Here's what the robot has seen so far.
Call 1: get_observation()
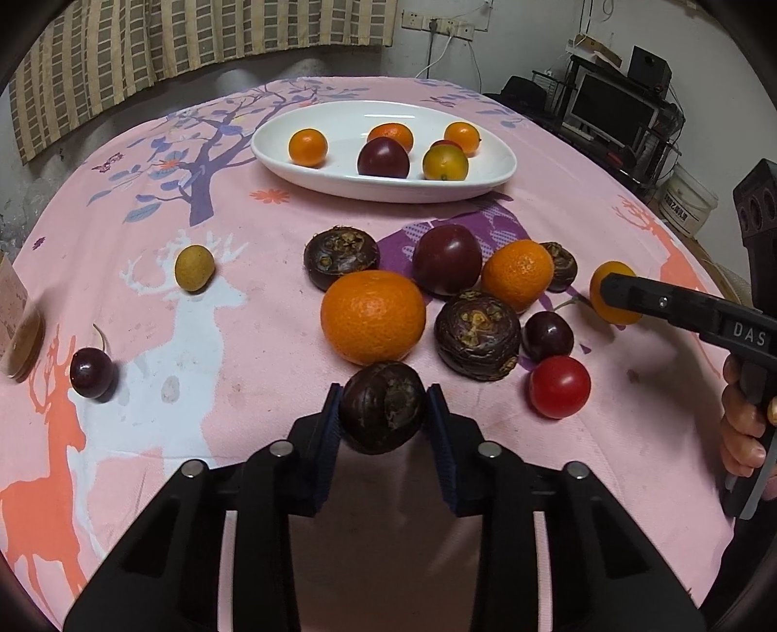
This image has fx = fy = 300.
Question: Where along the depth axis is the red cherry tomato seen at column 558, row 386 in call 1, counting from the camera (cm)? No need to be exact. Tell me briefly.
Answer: Depth: 11 cm.

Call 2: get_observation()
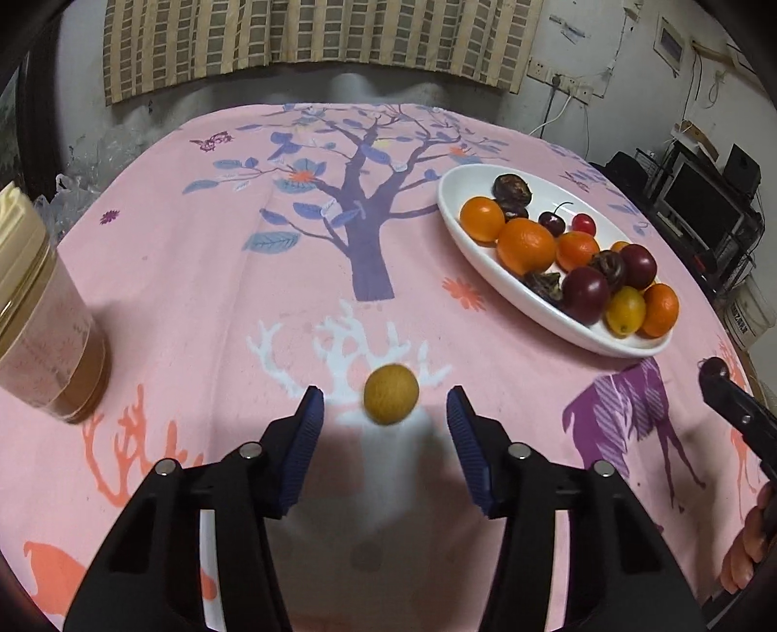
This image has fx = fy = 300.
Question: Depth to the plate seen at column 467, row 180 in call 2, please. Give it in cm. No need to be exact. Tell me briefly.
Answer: About 27 cm from the camera.

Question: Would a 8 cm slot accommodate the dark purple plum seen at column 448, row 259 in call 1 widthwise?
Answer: yes

